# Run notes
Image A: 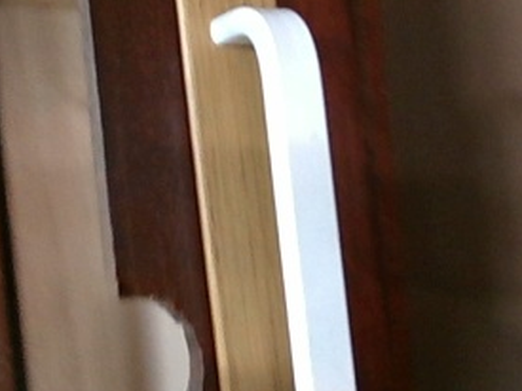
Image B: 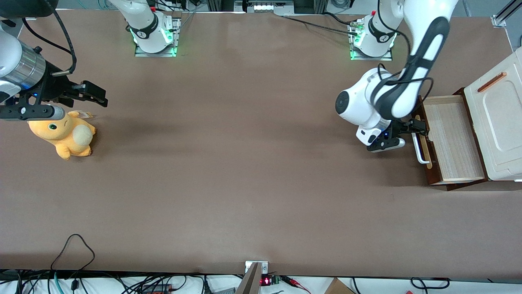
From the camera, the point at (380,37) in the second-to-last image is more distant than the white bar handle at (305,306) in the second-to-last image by 19.8 cm.
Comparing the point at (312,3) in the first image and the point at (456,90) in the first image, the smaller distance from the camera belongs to the point at (312,3) in the first image.
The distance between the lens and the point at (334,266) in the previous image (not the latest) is 17.7 cm.
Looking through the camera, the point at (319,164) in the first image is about 17.4 cm away.
